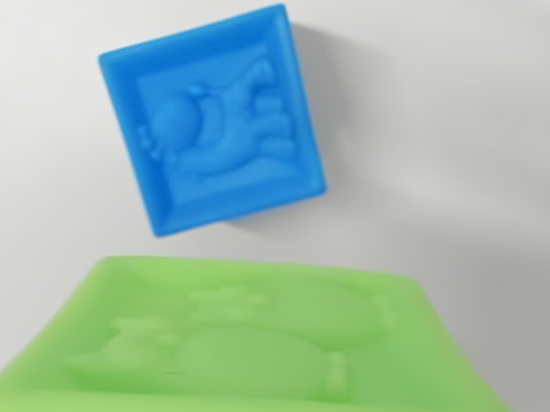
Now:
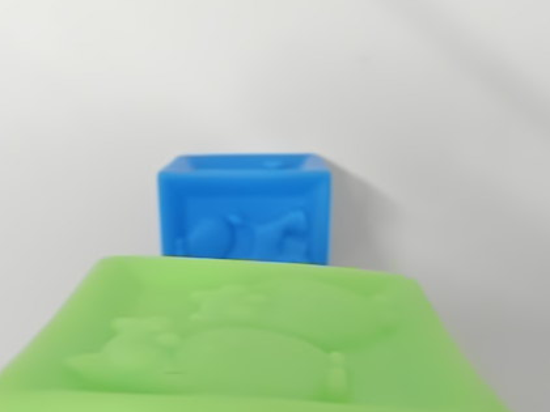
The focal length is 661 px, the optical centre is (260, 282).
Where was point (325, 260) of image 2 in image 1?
[305, 111]
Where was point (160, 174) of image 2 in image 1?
[104, 57]
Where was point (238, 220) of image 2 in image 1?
[199, 90]
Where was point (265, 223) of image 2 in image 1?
[229, 86]
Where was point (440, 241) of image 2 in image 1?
[439, 82]
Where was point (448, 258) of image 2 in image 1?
[452, 99]
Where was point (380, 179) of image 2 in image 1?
[355, 29]
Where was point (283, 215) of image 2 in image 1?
[246, 71]
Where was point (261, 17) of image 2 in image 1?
out of view
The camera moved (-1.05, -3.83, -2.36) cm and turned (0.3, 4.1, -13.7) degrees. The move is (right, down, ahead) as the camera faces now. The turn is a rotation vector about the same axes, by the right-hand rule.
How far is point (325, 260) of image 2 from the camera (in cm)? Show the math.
In image 1: (305, 111)
Lens distortion: small
With the camera's turn undone = (305, 111) rotated by (-0.3, -4.1, 13.7) degrees = (297, 125)
Parallax in y = 125 - 260 = -135 px
Pixels from centre = 125 - 282 = -157 px
Depth = (focal length * move down - pixels from centre * move ahead) / parallax = (661 * (-3.83) - (-157) * (-2.36)) / (-135) = (-2531.63 - 370.52) / (-135) = -2902.15 / (-135) = 21.5 cm
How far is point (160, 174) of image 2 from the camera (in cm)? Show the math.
In image 1: (104, 57)
Lens distortion: small
With the camera's turn undone = (104, 57) rotated by (-0.3, -4.1, 13.7) degrees = (113, 20)
Parallax in y = 20 - 174 = -154 px
Pixels from centre = 20 - 282 = -262 px
Depth = (focal length * move down - pixels from centre * move ahead) / parallax = (661 * (-3.83) - (-262) * (-2.36)) / (-154) = (-2531.63 - 618.32) / (-154) = -3149.95 / (-154) = 20.5 cm
